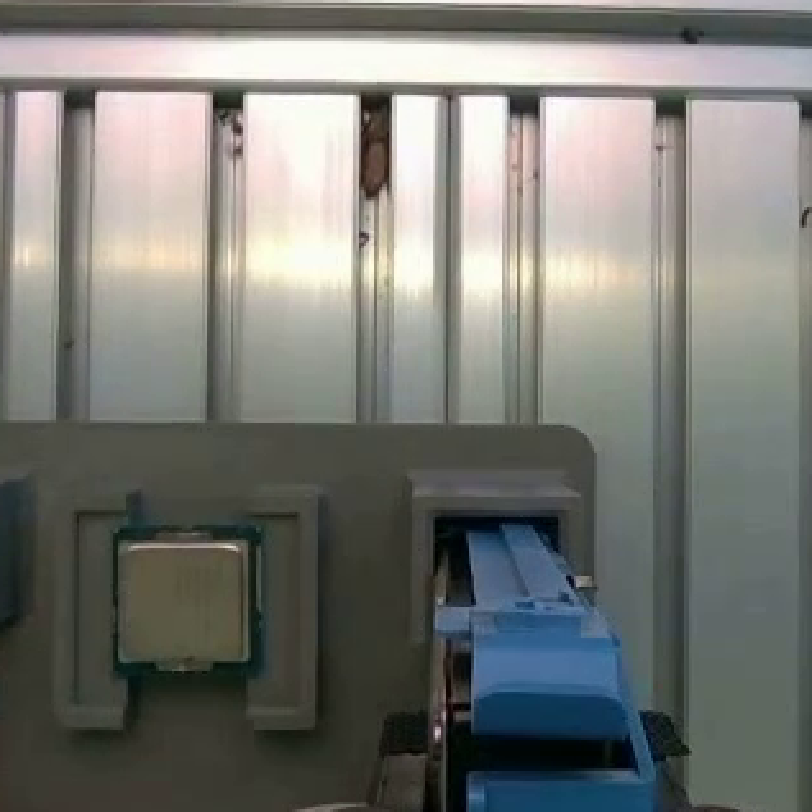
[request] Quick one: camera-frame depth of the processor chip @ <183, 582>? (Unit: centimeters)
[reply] 24.8
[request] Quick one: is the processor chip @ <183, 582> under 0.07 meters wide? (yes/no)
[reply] yes
